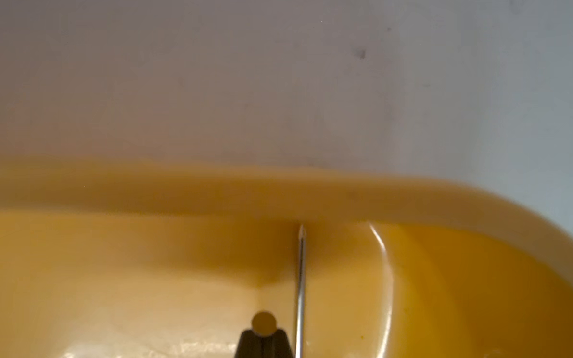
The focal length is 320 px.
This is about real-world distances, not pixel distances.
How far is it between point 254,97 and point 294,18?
1.00 inches

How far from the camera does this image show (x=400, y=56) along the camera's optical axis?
0.349ft

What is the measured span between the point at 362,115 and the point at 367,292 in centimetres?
5.9

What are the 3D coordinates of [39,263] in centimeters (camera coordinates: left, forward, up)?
(7.9, 9.8, -2.5)

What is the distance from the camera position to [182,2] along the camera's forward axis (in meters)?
0.091

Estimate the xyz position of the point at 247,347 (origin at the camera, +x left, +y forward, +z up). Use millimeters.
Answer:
(11, 86, -41)

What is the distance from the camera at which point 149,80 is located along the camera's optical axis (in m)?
0.094

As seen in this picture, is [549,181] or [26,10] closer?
[26,10]

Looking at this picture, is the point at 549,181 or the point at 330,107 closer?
the point at 330,107

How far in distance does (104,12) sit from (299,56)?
0.059m

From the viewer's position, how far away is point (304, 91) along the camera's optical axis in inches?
4.07

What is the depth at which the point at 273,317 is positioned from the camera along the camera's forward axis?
4.45 inches

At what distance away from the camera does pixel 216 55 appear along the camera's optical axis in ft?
0.315

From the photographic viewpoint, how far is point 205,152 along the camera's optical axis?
10.2 cm

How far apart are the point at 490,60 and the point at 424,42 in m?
0.025

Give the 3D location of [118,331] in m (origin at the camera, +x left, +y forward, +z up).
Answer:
(0.057, 0.108, -0.048)

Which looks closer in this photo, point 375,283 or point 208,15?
point 208,15

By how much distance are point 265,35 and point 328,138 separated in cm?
3.7

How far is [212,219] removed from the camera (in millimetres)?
105

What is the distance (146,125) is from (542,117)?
0.135 metres

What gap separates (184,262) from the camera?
10.7 cm
